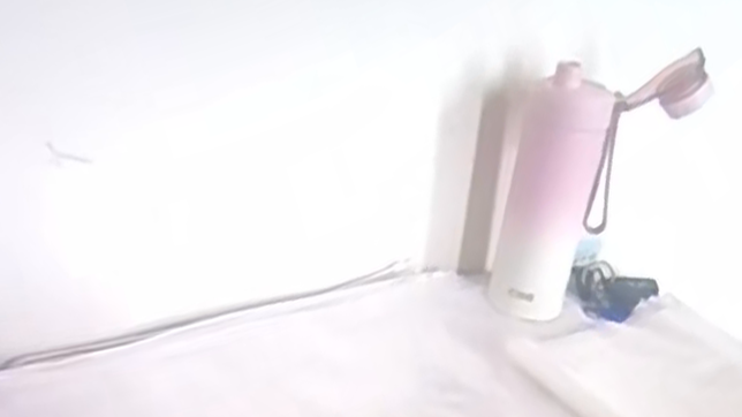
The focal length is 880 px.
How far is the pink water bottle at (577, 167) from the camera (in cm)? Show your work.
Opposite edges: (699, 48), (511, 317)
True size ≈ 30.1 cm
Size in pixels = √((699 - 511)² + (317 - 48)²) = 328 px
Distance = focal length × true size / size in pixels = 880 × 30.1 / 328 = 80.8 cm
